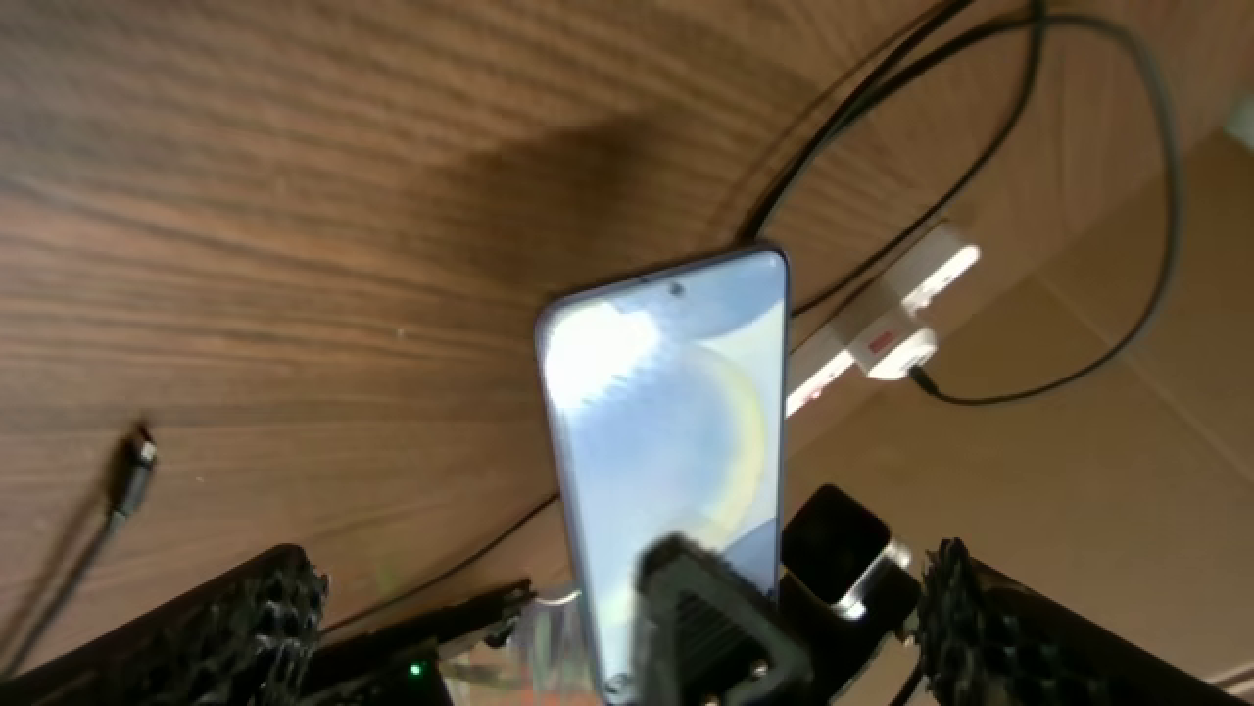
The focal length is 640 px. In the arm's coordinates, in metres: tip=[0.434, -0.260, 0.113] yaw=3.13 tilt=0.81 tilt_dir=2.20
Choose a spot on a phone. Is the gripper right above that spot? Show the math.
Phone: at (663, 344)
Where the gripper would land: (349, 105)
Gap right in the picture ≈ 0.043 m
Gap up in the picture ≈ -0.044 m
Picture right, in the arm's axes = (cos(yaw), sin(yaw)) = (cos(3.13), sin(3.13)) = (-1.000, 0.012)
Picture up, in the arm's axes = (-sin(yaw), cos(yaw)) = (-0.012, -1.000)
Move = gap right * picture right + gap up * picture up = 0.043 * (-1.000, 0.012) + (-0.044) * (-0.012, -1.000) = (-0.042, 0.045) m
Target = tip + move = (0.434, -0.260) + (-0.042, 0.045) = (0.392, -0.215) m
Distance to move = sqrt((-0.042)^2 + 0.045^2) = 0.062 m
Lined up (within 0.02 m)? 0.062 >= 0.02, so no
